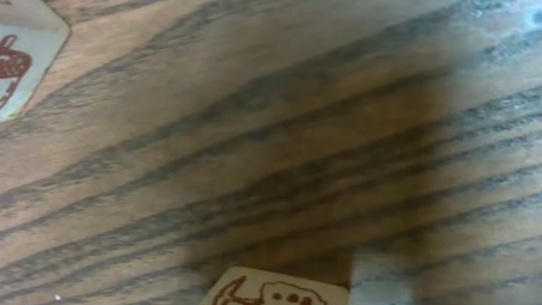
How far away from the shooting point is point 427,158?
97 millimetres

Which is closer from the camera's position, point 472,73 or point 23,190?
point 472,73

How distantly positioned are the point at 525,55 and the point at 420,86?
2.1 cm

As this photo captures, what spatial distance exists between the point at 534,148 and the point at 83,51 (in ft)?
0.341

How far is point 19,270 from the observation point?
12.8 cm

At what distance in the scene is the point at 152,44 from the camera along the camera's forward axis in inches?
4.27

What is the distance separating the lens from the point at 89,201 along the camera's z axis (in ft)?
0.391

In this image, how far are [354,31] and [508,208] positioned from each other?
51 mm

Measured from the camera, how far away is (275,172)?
10.6 centimetres

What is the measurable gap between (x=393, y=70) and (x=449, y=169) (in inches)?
0.96

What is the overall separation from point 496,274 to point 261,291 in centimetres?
5.3

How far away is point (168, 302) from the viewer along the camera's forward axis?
0.388ft

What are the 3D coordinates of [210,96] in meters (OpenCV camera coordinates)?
(-0.014, -0.013, 0.107)

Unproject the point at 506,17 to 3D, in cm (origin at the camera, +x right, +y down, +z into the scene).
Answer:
(4.7, -2.7, 8.9)

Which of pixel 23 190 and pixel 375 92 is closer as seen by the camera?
pixel 375 92

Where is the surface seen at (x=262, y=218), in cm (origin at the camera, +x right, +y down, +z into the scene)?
(-0.2, 1.6, 10.8)

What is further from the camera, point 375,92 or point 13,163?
point 13,163

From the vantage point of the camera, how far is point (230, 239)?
0.365 feet

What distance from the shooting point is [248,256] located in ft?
0.363

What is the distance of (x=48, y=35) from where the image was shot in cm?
10.7

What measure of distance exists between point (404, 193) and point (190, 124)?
0.052 m
